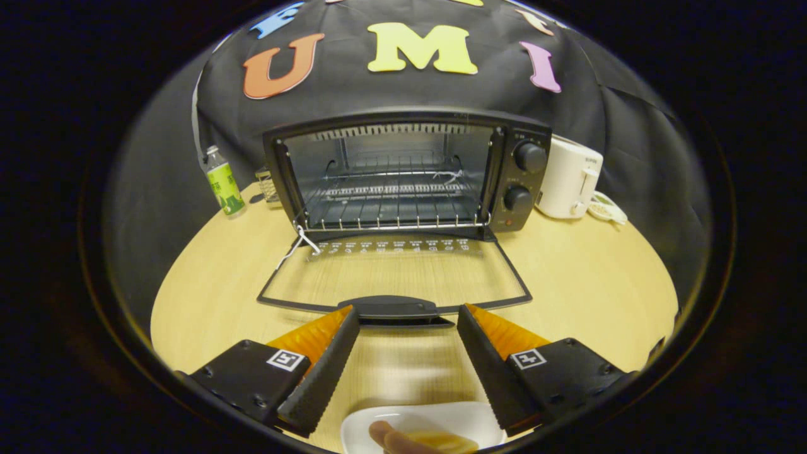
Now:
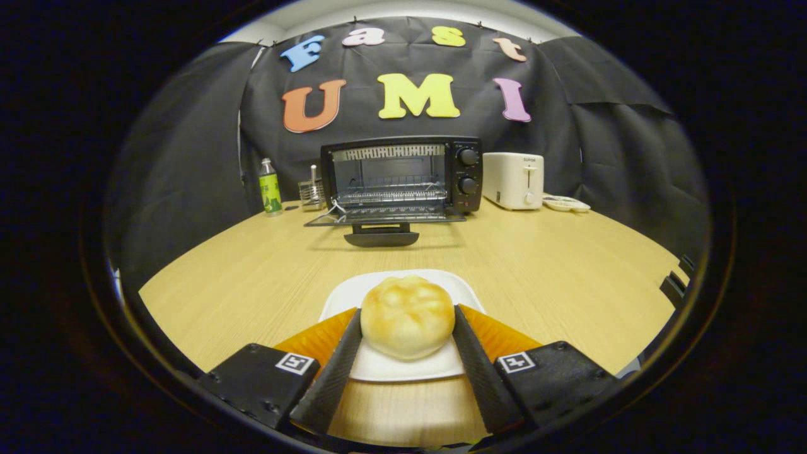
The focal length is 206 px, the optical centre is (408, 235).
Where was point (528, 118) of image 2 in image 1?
[558, 89]
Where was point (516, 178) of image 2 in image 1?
[569, 182]
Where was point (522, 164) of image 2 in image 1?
[582, 165]
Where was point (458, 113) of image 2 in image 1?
[475, 70]
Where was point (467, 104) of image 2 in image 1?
[486, 62]
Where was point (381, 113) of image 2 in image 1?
[371, 66]
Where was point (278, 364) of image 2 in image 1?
on the gripper
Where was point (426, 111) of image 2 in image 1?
[433, 64]
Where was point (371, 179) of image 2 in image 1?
[357, 161]
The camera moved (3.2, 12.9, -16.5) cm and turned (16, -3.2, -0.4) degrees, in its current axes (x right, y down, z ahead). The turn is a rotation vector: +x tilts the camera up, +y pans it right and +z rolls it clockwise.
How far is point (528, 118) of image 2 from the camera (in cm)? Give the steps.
Match in image 1: (558, 89)
Lens distortion: too large to triangulate
Estimated depth ≈ 68.3 cm
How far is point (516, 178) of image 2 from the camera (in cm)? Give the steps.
Match in image 1: (569, 182)
Lens distortion: too large to triangulate
Estimated depth ≈ 42.8 cm
